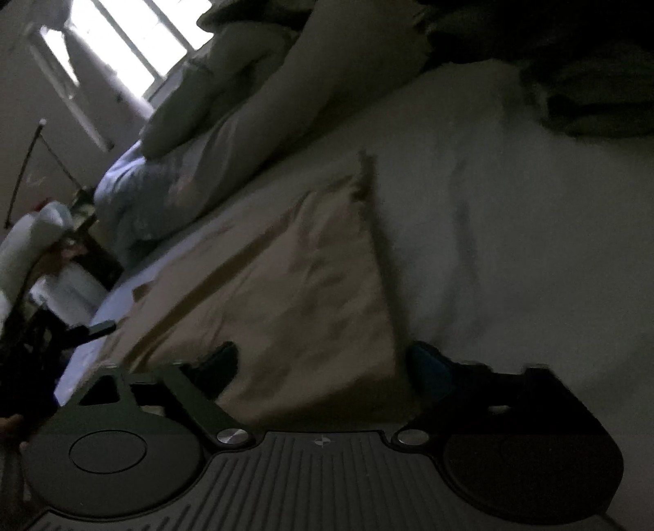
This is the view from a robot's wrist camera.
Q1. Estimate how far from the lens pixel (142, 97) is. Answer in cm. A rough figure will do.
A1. 106 cm.

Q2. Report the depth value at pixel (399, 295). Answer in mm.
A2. 180 mm.

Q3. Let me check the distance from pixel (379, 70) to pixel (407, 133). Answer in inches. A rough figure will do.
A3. 12 in.

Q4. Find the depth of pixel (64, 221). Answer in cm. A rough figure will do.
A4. 94 cm.

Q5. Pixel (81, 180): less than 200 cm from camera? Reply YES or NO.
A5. YES.

